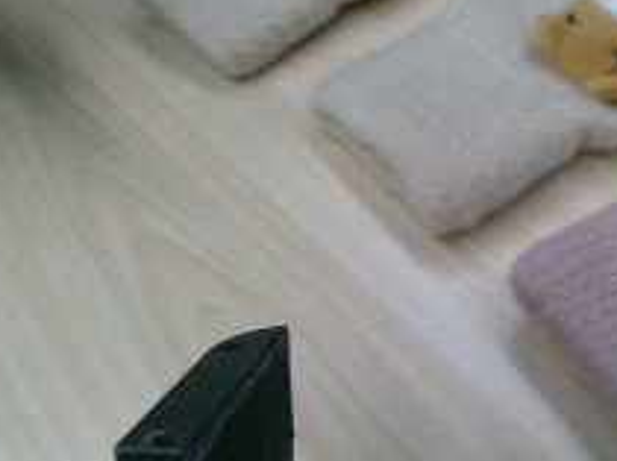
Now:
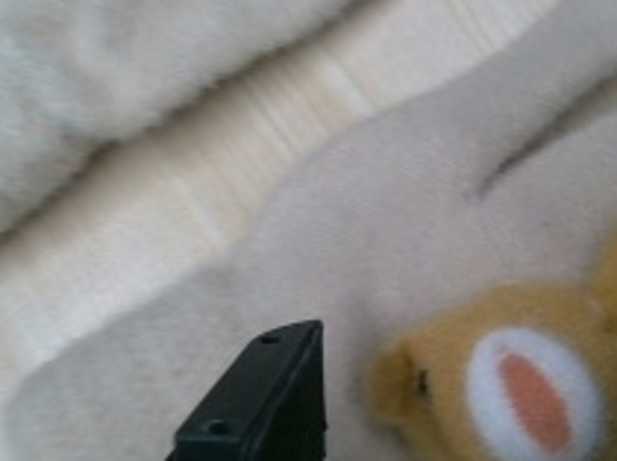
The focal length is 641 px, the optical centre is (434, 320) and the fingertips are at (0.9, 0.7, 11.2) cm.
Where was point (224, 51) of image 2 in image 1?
out of view
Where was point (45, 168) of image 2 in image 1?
[321, 2]
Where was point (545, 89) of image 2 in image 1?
out of view
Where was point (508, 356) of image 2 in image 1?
out of view
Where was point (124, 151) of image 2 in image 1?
[353, 12]
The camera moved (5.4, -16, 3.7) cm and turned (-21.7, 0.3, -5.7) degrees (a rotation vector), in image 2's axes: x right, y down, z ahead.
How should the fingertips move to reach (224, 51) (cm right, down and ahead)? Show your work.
Match in image 1: out of view, so can't triangulate
Depth by eye ~ 13.2 cm
Right of the camera = (x - centre x) * depth / focal length = (224 - 434) * 13.2 / 641 = -4.3 cm
Down from the camera = (y - centre y) * depth / focal length = (51 - 320) * 13.2 / 641 = -5.5 cm
Offset = (right, down, depth) - fingertips = (-4.3, -5.5, 13.2) - (0.9, 0.7, 11.2) = (-5.2, -6.2, 2.0) cm
Between the fingers? no
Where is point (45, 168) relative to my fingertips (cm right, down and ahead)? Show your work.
Match in image 1: (321, 2)
Lens distortion: small
With the camera's turn undone = (321, 2) rotated by (21.7, -0.3, 5.7) degrees = (336, -410)
Disparity in y = -410 - 168 = -578 px
Pixels from centre = -410 - 320 = -730 px
Depth = (focal length * move down - pixels from centre * move ahead) / disparity = (641 * (-16) - (-730) * 3.7) / (-578) = (-10256 - (-2701)) / (-578) = -7555 / (-578) = 13.1 cm
Right of the camera = (x - centre x) * depth / focal length = (45 - 434) * 13.1 / 641 = -7.9 cm
Down from the camera = (y - centre y) * depth / focal length = (168 - 320) * 13.1 / 641 = -3.1 cm
Offset = (right, down, depth) - fingertips = (-7.9, -3.1, 13.1) - (0.9, 0.7, 11.2) = (-8.8, -3.8, 1.9) cm
Between the fingers? no
